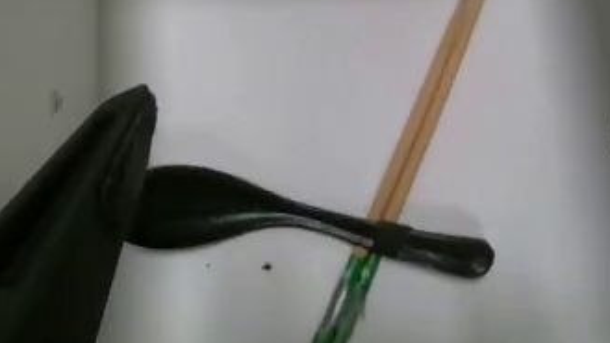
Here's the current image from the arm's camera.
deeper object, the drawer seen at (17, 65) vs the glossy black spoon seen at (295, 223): the glossy black spoon
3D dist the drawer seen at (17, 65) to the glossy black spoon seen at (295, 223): 137 mm
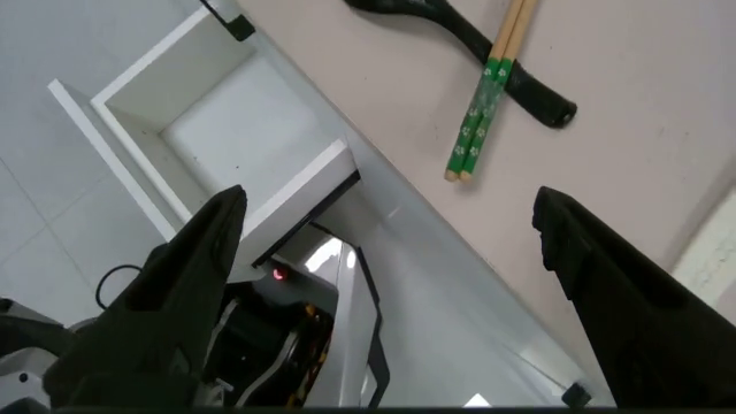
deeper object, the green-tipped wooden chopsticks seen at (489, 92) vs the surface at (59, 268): the surface at (59, 268)
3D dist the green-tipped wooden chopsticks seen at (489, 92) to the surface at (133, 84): 582 mm
